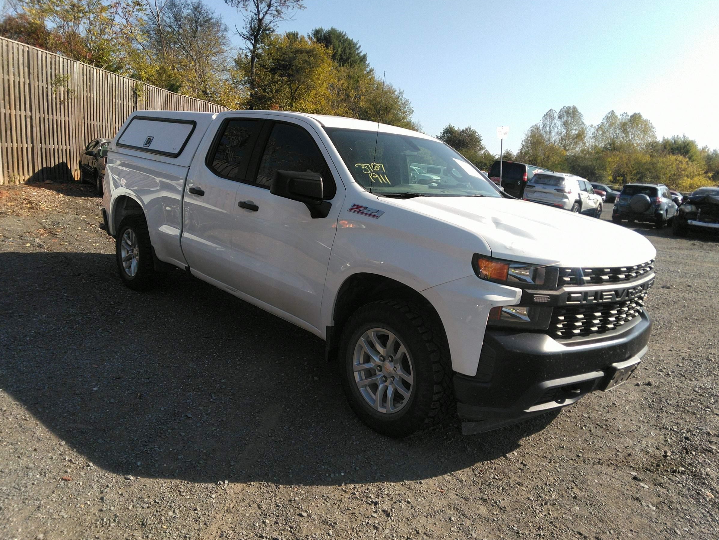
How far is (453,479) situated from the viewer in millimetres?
3000

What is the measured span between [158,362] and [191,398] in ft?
2.29

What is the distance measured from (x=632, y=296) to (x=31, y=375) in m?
4.11

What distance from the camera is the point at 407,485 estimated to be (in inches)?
115

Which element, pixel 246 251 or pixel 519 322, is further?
pixel 246 251

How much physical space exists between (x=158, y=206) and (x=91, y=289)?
1.45 metres

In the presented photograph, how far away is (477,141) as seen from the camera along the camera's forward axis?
69.3 metres

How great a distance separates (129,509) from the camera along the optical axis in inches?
99.9

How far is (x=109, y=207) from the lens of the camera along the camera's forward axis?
6.10 m

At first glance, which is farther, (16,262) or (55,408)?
(16,262)

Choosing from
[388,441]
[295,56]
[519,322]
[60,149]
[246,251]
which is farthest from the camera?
[295,56]

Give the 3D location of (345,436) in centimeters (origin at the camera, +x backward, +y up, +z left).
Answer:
(-334, -106, 9)

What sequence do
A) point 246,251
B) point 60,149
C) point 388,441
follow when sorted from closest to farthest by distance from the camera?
1. point 388,441
2. point 246,251
3. point 60,149

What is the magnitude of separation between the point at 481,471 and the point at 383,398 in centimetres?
72

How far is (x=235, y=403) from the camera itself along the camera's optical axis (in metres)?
3.66

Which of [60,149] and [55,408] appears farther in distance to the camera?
[60,149]

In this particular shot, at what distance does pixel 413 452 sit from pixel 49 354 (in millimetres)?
2949

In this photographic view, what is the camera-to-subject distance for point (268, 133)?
434 centimetres

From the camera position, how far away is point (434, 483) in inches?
116

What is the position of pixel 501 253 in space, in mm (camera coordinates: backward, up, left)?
(-2748, 86, -751)

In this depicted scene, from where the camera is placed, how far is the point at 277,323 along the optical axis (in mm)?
5328

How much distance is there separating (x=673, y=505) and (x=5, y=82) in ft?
45.0

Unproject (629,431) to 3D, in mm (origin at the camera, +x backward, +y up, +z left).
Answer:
(-3689, -1141, -1918)
